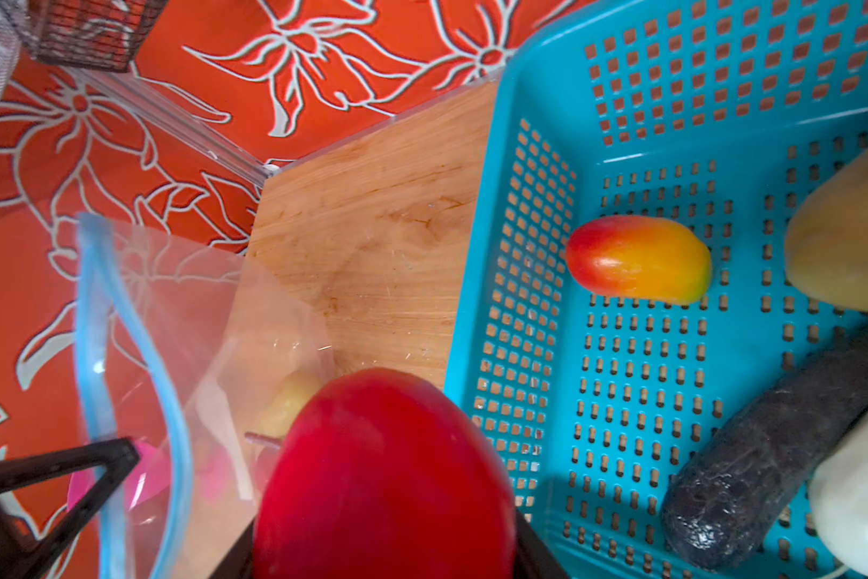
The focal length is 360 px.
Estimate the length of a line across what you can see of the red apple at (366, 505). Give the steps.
Physical size ~ 5.0 cm
Edge pixels: (261, 505), (513, 505)
Apparent size = 513 - 261 = 252 px
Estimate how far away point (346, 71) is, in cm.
47.8
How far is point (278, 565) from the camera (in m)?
0.064
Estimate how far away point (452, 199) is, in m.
0.393
